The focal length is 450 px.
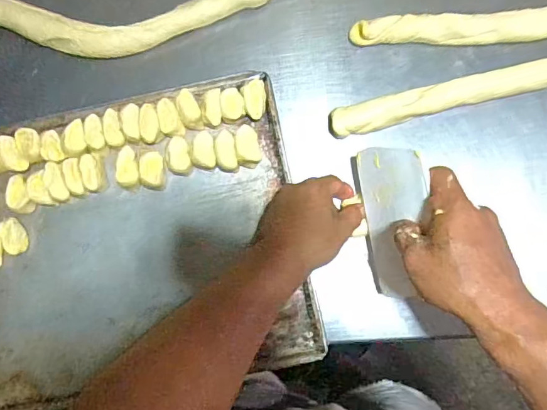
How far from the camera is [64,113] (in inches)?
20.80

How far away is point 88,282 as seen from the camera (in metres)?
0.509

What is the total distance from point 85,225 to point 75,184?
0.050m

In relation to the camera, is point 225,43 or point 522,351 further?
point 225,43

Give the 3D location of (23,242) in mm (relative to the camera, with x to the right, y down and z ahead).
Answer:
(-291, 43, 506)

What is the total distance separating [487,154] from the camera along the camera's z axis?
0.538 metres

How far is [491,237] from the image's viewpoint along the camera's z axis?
365mm

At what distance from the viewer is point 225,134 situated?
1.637ft

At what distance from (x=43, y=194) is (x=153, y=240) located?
5.35 inches

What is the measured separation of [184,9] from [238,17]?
0.065m

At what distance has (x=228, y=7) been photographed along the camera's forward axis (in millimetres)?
534

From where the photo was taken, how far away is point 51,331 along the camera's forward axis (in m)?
0.509

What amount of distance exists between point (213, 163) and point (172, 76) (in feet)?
0.420

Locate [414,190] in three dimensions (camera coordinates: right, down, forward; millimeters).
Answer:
(125, -14, 414)

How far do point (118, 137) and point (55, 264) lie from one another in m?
0.165

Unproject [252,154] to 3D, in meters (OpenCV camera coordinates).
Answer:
(-0.025, -0.058, 0.506)

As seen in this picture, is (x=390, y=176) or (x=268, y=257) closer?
(x=268, y=257)

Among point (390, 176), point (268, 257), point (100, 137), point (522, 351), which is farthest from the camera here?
point (100, 137)

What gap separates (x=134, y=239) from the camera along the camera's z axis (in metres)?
0.513

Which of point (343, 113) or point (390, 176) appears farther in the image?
point (343, 113)

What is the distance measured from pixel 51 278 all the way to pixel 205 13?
0.363m

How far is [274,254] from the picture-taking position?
40.5 centimetres

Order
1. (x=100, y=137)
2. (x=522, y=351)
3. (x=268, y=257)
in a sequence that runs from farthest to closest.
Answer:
(x=100, y=137), (x=268, y=257), (x=522, y=351)
